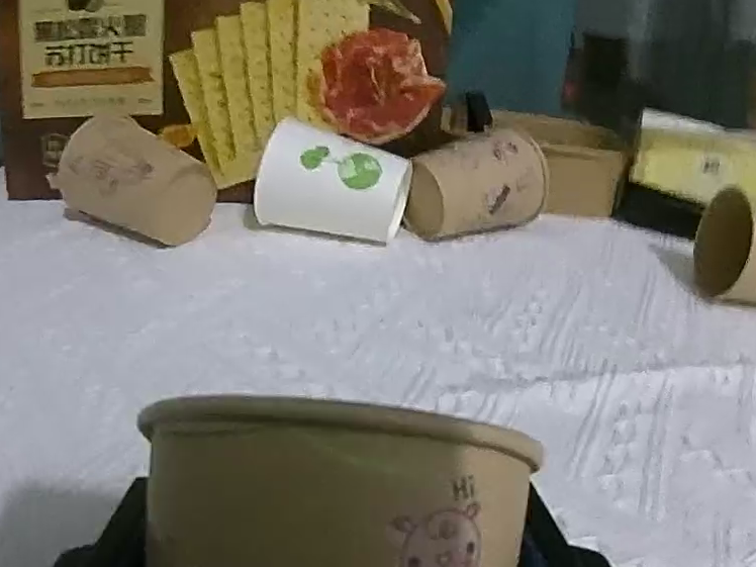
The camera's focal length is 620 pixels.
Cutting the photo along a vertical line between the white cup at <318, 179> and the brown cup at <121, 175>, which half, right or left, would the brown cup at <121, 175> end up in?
Left
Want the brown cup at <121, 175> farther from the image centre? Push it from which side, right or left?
Right
